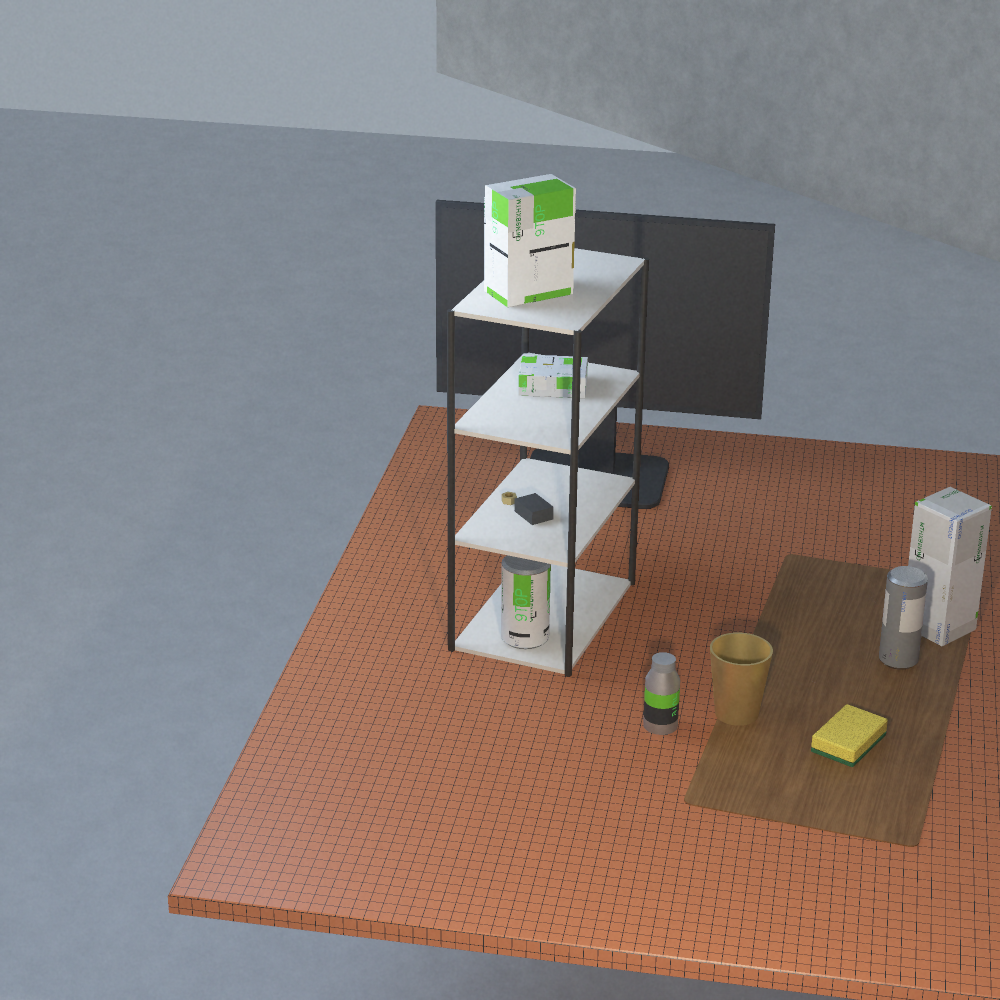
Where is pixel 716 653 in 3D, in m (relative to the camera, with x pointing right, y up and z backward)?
(0.278, -0.197, -2.790)

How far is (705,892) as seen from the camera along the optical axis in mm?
2482

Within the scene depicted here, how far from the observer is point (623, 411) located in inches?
216.14

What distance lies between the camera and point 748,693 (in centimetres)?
275.6

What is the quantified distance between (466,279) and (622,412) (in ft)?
7.34

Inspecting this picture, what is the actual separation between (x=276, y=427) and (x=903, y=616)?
276.8 cm

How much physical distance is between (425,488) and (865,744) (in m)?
0.93

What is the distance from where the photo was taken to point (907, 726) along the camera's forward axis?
2.79 m

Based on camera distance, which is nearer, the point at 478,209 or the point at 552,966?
the point at 478,209

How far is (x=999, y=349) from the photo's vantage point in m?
5.86

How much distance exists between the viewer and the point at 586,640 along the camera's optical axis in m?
2.96

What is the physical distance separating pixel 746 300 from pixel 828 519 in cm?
36.0

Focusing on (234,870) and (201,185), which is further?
(201,185)

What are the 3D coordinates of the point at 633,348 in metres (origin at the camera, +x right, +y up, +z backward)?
(0.202, 0.229, -3.282)

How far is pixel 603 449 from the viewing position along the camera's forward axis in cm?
338.0

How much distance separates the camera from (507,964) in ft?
11.76

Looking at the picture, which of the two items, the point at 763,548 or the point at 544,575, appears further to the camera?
the point at 763,548
